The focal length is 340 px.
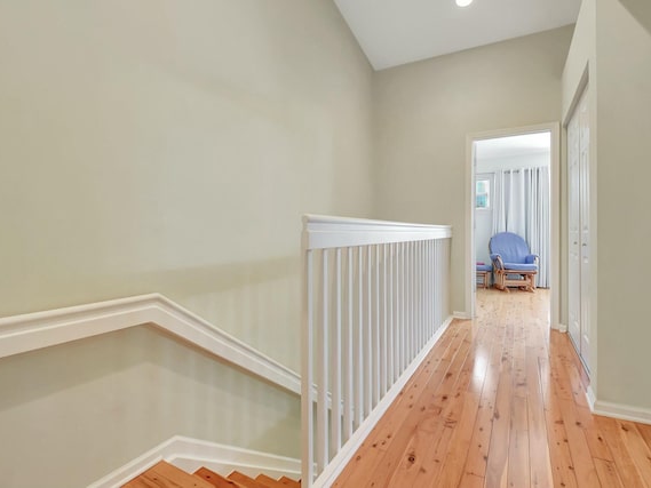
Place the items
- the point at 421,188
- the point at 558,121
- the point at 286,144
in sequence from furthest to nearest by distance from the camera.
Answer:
the point at 421,188, the point at 558,121, the point at 286,144

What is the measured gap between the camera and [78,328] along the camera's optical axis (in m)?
1.25

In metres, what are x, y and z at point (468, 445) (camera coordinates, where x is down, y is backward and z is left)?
(0.90, -1.48, -0.64)

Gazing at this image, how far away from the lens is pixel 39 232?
1225 millimetres

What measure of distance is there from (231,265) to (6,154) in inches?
42.1

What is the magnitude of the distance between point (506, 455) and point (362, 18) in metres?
3.80

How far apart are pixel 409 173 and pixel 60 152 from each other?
132 inches

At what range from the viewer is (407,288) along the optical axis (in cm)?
221

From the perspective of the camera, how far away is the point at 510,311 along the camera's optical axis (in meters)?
4.07

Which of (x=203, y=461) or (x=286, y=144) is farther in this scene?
(x=286, y=144)

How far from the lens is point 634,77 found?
1635 mm

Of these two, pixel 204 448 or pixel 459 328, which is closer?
pixel 204 448

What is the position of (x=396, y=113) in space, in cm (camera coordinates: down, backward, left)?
(-157, -402, -86)

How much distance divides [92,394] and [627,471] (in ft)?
6.99

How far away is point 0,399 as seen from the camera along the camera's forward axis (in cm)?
113

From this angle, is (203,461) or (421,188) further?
(421,188)

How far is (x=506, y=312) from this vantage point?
4017 millimetres

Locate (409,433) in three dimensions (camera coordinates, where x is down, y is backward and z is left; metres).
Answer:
(0.90, -1.58, -0.40)

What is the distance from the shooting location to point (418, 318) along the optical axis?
2466mm

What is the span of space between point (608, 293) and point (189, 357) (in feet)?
7.13

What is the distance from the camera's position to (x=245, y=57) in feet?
6.97

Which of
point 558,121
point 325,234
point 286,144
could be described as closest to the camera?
point 325,234

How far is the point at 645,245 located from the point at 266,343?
220 cm
